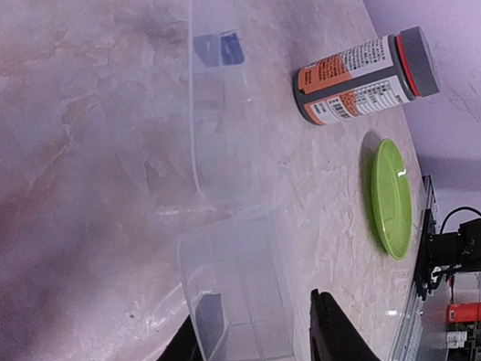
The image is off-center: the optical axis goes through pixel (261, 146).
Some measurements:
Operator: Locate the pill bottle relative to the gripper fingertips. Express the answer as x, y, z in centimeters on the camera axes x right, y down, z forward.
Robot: (8.3, -10.1, 11.2)
